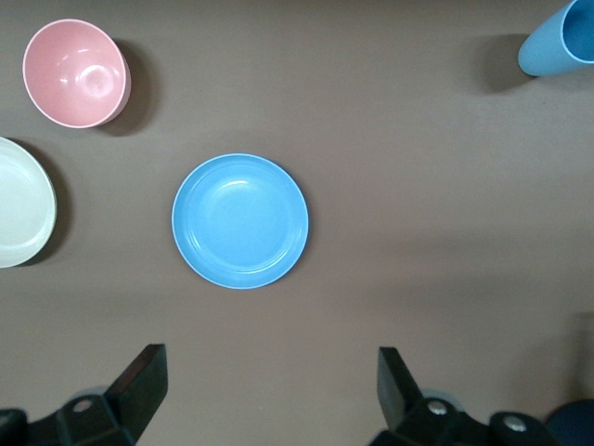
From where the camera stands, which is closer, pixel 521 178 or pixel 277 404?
pixel 521 178

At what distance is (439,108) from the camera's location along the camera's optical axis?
1.678ft

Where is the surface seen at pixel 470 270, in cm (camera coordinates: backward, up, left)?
(-54.4, -7.1, -26.0)

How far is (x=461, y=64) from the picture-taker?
0.502 meters

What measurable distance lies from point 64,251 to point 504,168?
2.226 ft

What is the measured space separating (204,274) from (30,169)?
0.982 feet

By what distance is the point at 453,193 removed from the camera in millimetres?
528

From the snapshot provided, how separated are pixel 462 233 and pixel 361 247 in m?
0.153

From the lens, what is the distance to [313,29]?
1.641ft

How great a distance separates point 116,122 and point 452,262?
544 mm

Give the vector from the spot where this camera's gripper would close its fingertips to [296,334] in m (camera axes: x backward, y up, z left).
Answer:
(-0.402, -0.113, -0.006)

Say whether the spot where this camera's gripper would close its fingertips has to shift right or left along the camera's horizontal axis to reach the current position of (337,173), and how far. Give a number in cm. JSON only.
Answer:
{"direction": "right", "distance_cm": 6.7}

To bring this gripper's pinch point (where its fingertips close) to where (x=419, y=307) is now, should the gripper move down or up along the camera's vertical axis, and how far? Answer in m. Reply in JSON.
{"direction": "down", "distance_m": 0.068}

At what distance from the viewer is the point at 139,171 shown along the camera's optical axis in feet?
1.756

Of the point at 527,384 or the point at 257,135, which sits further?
the point at 527,384

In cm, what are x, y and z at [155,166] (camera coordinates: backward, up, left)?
(-53.4, 8.6, 21.5)

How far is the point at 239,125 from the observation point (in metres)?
0.522

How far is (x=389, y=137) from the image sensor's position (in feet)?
1.703

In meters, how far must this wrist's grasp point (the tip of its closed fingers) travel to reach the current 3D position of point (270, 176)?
0.382

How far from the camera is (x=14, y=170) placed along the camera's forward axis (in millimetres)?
527

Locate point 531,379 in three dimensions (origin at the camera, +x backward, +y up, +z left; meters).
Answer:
(-0.568, -0.247, -0.370)

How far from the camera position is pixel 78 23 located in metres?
0.458

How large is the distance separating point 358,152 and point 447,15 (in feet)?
0.731

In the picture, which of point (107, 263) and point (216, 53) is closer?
point (216, 53)

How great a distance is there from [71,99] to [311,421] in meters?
0.614
